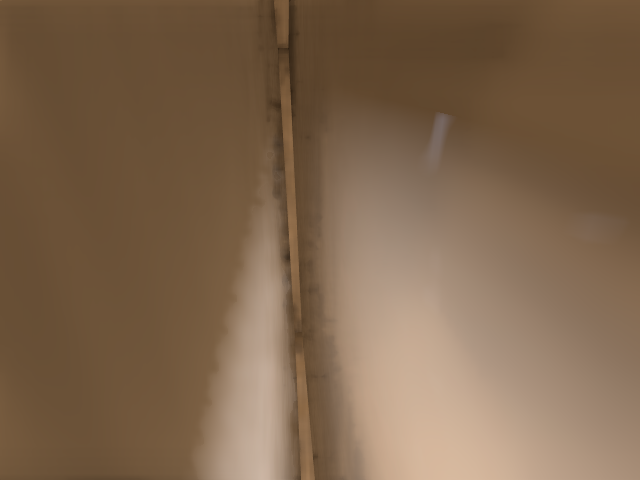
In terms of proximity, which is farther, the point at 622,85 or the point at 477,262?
the point at 477,262

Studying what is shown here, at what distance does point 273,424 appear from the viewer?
19.6cm

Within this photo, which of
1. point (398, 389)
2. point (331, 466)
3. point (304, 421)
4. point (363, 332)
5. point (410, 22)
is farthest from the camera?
point (304, 421)

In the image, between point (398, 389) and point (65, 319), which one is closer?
point (65, 319)

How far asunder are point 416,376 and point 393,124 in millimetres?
127

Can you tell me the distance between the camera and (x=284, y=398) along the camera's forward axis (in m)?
0.348

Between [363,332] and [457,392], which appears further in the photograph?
[363,332]

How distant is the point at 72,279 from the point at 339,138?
0.833 feet

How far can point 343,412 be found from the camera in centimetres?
31.5

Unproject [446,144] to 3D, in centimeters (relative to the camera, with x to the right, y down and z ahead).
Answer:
(4.5, -3.4, 8.3)

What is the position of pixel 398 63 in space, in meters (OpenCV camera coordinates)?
(0.038, -0.086, 0.114)

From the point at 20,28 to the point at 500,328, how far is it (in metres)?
0.100

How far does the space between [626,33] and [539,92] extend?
0.045 feet

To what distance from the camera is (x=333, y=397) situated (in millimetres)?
402

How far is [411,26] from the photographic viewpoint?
10.1 centimetres

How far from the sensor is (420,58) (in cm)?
9.5

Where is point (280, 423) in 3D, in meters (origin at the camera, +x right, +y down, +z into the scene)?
(-0.044, 0.205, 0.261)

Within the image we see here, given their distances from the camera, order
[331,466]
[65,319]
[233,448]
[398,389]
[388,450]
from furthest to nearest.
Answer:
[331,466] > [388,450] > [398,389] > [233,448] > [65,319]

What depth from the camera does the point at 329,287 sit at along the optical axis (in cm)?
37.8

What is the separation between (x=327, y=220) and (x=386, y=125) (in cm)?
23.3

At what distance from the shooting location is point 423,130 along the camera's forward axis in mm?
96

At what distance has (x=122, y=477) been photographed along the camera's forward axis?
31 millimetres

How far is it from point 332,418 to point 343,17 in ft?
1.875
